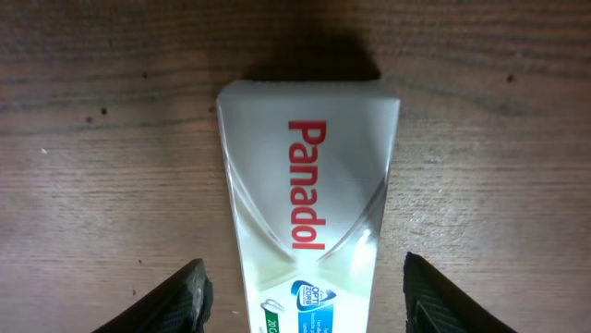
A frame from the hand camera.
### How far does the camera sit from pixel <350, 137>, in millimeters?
Approximately 88 millimeters.

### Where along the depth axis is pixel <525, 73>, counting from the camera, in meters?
Maybe 0.098 meters.

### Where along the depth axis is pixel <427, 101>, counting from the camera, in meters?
Looks like 0.105 meters.

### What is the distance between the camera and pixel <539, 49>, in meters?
It's roughly 0.095 meters from the lens.

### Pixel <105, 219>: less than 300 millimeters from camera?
yep

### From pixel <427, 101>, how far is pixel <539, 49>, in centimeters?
Close to 3.6 centimeters.

